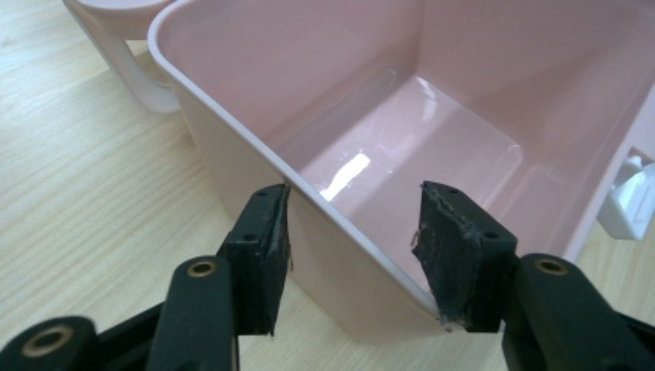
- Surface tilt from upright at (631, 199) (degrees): 70
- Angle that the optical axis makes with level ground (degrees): 60
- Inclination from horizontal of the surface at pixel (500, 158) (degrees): 1
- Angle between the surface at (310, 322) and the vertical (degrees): 90
